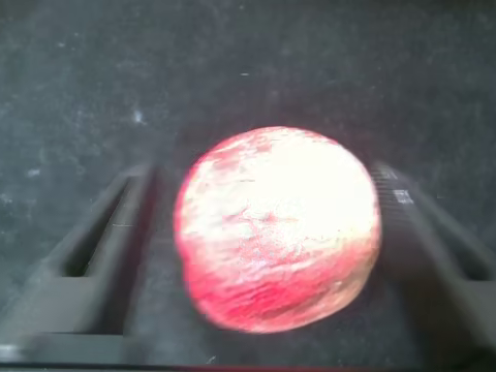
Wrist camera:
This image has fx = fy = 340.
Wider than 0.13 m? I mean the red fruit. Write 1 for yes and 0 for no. 0
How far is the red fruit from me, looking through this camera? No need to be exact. Around 0.10 m
